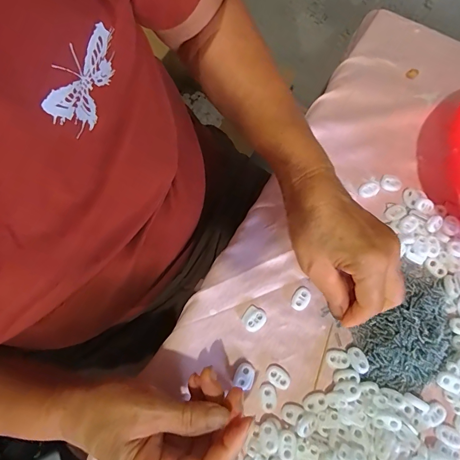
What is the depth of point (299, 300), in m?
0.327
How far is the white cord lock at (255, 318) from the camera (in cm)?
32.2
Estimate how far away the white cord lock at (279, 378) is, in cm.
30.6
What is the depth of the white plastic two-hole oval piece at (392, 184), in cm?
37.7
